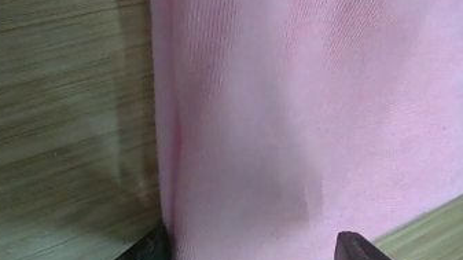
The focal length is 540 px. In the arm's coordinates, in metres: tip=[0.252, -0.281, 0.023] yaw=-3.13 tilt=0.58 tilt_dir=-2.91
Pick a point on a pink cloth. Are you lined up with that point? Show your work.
Pink cloth: pixel (392, 17)
Going straight down, the gripper lands at: (250, 233)
Offset right in the image ≈ 0.043 m
Offset up in the image ≈ 0.053 m
Image right, in the arm's axes = (cos(yaw), sin(yaw)) = (cos(-3.13), sin(-3.13)) = (-1.000, -0.012)
Image up, in the arm's axes = (-sin(yaw), cos(yaw)) = (0.012, -1.000)
Move = offset right × image right + offset up × image up = 0.043 × (-1.000, -0.012) + 0.053 × (0.012, -1.000) = (-0.042, -0.054) m
Goal = tip + move = (0.252, -0.281) + (-0.042, -0.054) = (0.210, -0.335) m
Distance to move = √((-0.042)² + (-0.054)²) = 0.068 m
Lined up (within 0.02 m)? 0.068 ≥ 0.02, so no
